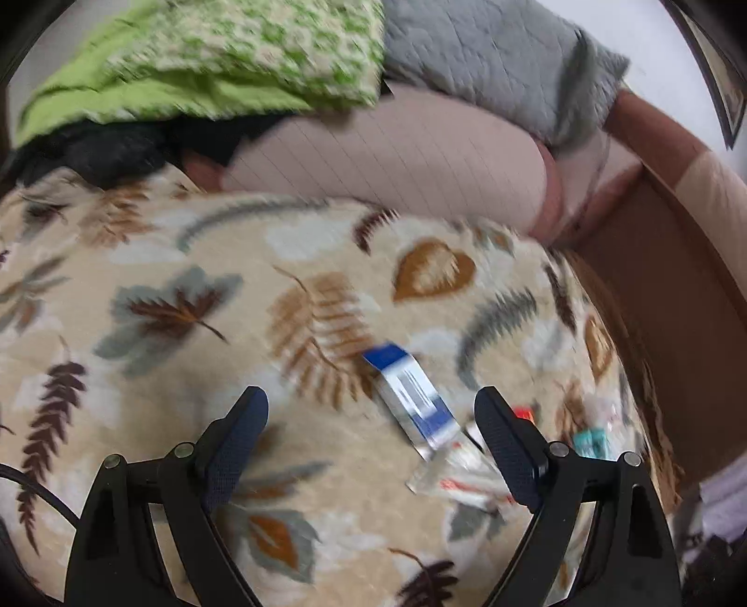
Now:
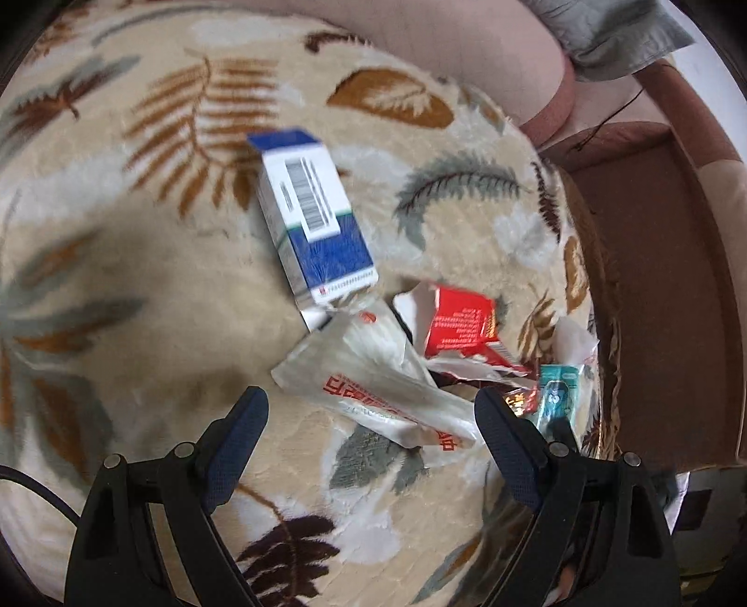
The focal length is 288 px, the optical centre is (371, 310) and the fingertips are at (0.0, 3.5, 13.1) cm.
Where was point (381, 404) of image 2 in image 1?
[472, 489]
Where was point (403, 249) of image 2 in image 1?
[465, 395]
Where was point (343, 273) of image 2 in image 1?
[440, 427]
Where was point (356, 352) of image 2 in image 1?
[453, 465]
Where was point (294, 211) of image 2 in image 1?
[410, 403]
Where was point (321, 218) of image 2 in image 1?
[423, 403]
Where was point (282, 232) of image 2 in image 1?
[403, 413]
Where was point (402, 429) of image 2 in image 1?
[486, 501]
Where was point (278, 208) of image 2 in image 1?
[400, 402]
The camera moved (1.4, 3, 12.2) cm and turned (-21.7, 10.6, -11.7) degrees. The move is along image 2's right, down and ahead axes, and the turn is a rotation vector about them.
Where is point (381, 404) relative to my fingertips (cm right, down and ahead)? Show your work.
Match in image 1: (472, 489)
Lens distortion: too large to triangulate
Estimated depth ~ 13.2 cm
Right of the camera ~ 0.5 cm
Down from the camera ~ 4.5 cm
Offset = (right, down, depth) - fingertips = (0.5, 4.5, 13.2) - (0.0, 3.5, 13.1) = (0.5, 1.0, 0.1) cm
Between the fingers? maybe
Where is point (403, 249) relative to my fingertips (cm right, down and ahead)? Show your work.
Match in image 1: (465, 395)
Lens distortion: too large to triangulate
Estimated depth ~ 18.8 cm
Right of the camera = (x - centre x) * depth / focal length = (403 - 371) * 18.8 / 288 = 2.1 cm
Down from the camera = (y - centre y) * depth / focal length = (249 - 310) * 18.8 / 288 = -4.0 cm
Offset = (right, down, depth) - fingertips = (2.1, -4.0, 18.8) - (0.0, 3.5, 13.1) = (2.1, -7.5, 5.7) cm
Between the fingers? no
